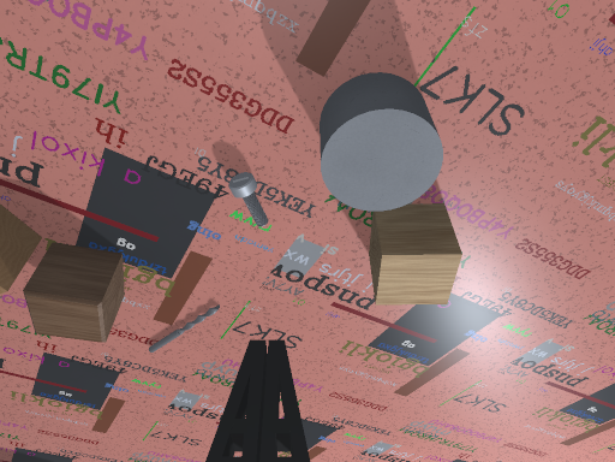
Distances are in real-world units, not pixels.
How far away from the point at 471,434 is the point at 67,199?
13.98 inches

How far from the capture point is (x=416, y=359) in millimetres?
294

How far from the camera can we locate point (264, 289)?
0.808ft

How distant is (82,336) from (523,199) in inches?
8.70

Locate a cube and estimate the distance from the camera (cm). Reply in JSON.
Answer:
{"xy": [413, 255], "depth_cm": 18.1}

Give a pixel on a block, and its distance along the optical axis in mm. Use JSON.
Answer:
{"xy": [76, 292], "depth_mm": 203}

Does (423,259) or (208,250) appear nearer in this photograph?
(423,259)

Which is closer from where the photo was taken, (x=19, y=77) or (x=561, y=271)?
(x=19, y=77)

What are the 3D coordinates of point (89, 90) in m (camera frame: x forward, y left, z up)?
(0.168, 0.083, 0.053)

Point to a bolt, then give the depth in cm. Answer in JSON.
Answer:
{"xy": [245, 189], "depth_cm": 18.6}

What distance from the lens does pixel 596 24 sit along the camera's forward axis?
5.94 inches

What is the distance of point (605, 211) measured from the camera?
207 mm

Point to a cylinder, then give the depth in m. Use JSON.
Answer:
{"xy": [378, 143], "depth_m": 0.150}

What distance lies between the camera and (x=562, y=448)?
39.2 centimetres

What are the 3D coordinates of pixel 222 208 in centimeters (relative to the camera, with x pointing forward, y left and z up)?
(20.7, 4.0, 1.0)

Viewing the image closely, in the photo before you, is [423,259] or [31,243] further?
[31,243]

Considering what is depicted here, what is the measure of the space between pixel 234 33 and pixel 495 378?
281mm

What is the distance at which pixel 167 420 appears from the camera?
0.359 meters

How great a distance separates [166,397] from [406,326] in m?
0.190

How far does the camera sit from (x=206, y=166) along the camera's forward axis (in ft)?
0.627

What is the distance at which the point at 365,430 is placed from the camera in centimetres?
36.9
